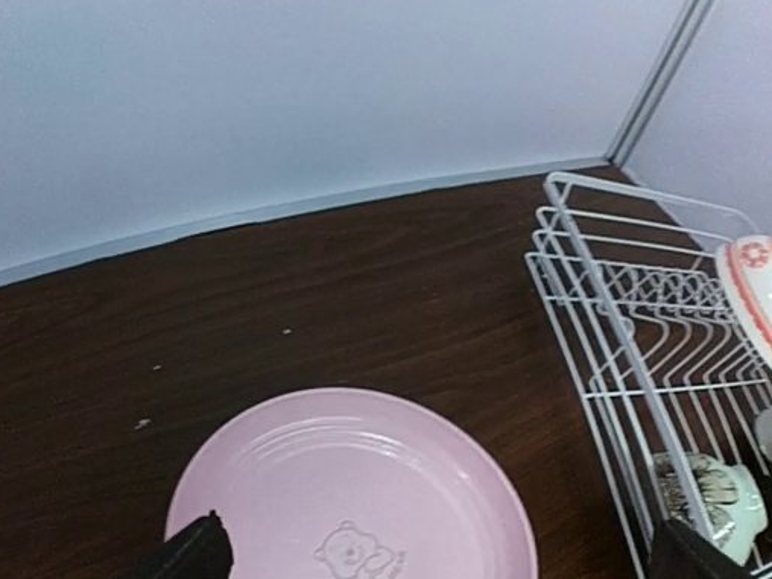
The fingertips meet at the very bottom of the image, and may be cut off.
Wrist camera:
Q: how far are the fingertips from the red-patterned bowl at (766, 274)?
0.290 metres
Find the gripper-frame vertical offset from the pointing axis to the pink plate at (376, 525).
down by 0.146 metres
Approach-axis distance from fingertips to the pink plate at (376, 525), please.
0.127 metres
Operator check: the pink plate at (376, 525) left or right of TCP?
left
